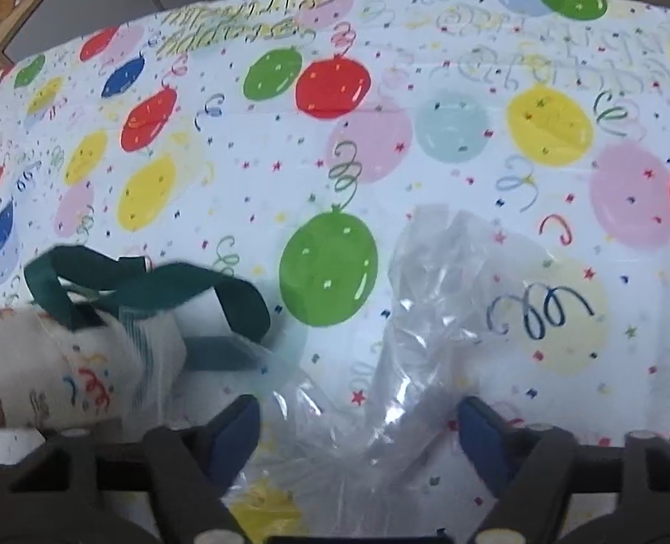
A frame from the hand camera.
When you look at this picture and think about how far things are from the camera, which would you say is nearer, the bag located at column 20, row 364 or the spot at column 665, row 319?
The bag located at column 20, row 364.

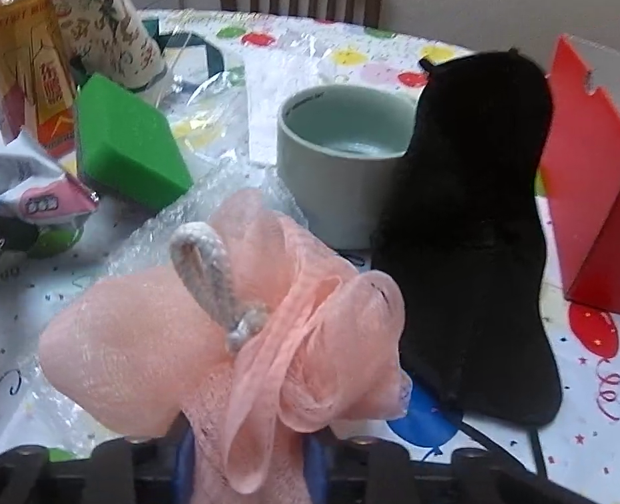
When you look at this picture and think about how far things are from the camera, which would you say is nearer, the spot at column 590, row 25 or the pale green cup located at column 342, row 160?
The pale green cup located at column 342, row 160.

